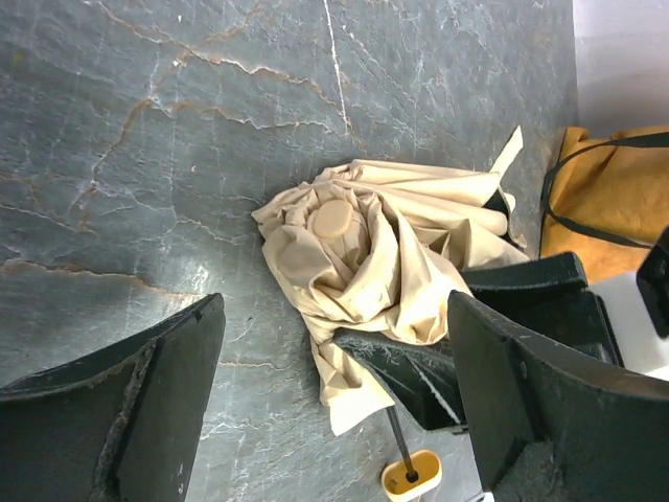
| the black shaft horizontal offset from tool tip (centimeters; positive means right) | +6.5 |
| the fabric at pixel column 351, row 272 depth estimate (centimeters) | 17.7 |
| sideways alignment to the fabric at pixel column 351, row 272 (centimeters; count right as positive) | +0.7 |
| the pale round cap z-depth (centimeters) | 18.2 |
